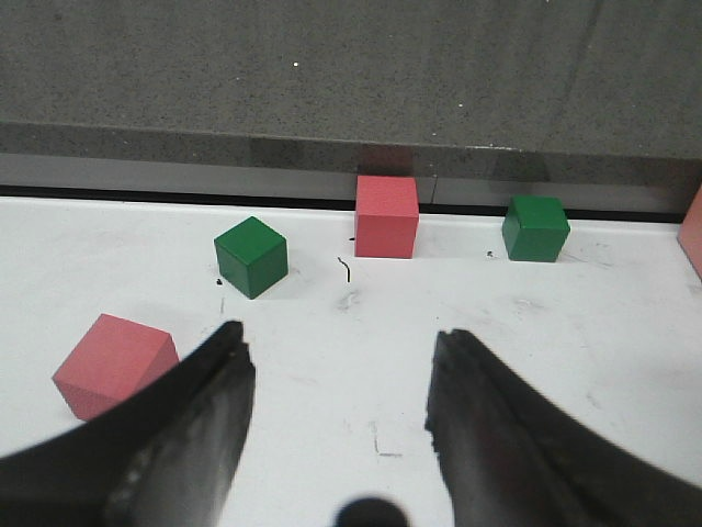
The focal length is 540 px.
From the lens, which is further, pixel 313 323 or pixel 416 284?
pixel 416 284

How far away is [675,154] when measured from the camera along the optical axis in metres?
0.549

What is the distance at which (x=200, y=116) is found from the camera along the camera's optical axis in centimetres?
55.1

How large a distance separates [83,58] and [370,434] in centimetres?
52.0

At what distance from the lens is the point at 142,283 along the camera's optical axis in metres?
0.516

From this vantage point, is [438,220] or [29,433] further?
[438,220]

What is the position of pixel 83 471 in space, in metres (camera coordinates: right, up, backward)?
(-0.032, -0.027, -0.064)

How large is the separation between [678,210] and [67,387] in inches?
24.74

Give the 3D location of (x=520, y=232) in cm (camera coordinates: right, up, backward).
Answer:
(16.7, 0.7, -53.5)

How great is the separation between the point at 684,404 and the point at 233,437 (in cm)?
47.5

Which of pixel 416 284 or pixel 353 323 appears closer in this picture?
pixel 353 323

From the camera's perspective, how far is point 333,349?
1.560 ft

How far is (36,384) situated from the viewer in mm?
436

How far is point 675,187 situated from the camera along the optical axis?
1.881 feet

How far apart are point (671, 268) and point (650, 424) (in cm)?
19.5

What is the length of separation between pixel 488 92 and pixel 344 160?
0.194 meters

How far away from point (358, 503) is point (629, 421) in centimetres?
23.2

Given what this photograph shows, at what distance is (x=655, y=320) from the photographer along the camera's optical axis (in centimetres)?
51.8

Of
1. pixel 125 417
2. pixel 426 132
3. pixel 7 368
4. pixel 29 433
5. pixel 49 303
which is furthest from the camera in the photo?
pixel 426 132

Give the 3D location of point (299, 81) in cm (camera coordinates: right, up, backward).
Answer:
(-5.9, 17.8, -61.0)

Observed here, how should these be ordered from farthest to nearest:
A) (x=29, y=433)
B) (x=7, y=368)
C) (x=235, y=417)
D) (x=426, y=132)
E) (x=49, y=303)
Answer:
1. (x=426, y=132)
2. (x=49, y=303)
3. (x=7, y=368)
4. (x=29, y=433)
5. (x=235, y=417)

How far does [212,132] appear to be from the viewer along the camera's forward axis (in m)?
0.535

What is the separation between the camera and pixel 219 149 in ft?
1.796
